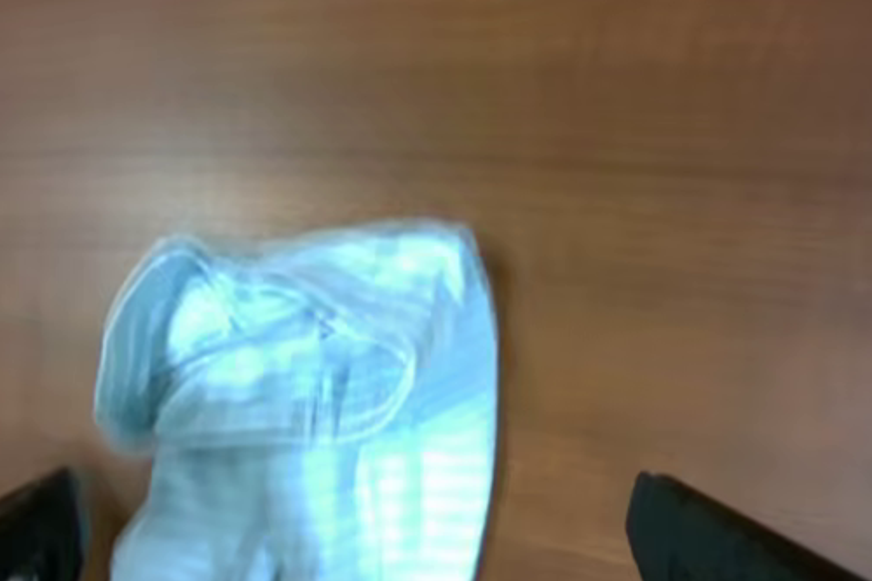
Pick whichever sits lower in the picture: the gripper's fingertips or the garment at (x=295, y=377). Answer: the gripper's fingertips
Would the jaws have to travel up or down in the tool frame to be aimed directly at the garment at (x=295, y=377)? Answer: down
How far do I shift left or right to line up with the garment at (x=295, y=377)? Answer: left 0.035 metres
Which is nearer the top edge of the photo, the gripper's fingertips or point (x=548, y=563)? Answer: the gripper's fingertips
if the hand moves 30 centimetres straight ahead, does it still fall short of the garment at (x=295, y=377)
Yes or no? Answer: no
